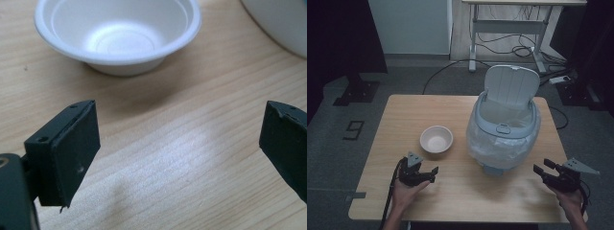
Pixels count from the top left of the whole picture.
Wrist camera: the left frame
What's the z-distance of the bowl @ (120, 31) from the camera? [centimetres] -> about 22.6 cm
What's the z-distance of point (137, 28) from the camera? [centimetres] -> about 22.7 cm
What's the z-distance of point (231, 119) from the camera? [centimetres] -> about 17.0 cm
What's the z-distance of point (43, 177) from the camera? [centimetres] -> about 7.1 cm
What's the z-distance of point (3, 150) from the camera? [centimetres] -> about 15.2 cm
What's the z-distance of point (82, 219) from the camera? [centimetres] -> about 13.0 cm
